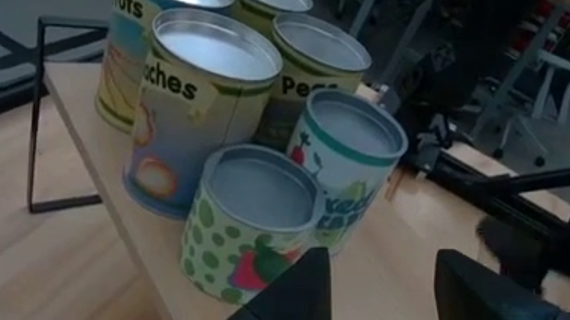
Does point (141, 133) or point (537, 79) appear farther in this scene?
point (537, 79)

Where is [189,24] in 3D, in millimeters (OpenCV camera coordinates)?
(-48, -70, 266)

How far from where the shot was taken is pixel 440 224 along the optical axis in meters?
0.64

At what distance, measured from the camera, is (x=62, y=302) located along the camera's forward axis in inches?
15.19

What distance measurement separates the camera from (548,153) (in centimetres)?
295.9

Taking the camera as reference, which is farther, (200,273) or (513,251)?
(513,251)

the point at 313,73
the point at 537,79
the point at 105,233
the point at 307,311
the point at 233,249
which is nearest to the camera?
the point at 307,311

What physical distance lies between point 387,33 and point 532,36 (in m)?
1.03

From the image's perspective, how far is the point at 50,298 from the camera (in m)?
0.39

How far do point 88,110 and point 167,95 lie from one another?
0.12 metres

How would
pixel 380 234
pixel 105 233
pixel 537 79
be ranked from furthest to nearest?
pixel 537 79 → pixel 105 233 → pixel 380 234

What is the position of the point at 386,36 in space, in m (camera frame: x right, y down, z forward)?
(0.683, -0.822, 3.272)

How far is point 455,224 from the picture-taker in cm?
65.2

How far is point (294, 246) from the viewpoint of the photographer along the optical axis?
23.9 cm

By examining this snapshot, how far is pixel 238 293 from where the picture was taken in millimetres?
251

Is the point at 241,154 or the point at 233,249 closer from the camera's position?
the point at 233,249

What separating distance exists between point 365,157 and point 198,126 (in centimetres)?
8.6

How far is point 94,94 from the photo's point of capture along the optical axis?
1.165 ft

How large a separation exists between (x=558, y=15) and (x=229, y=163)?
2722 mm

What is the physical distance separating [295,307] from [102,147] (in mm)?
269

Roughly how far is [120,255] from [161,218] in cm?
17.3

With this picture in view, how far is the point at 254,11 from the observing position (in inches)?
12.91

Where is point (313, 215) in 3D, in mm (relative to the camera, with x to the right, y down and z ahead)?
(15, 28, 245)
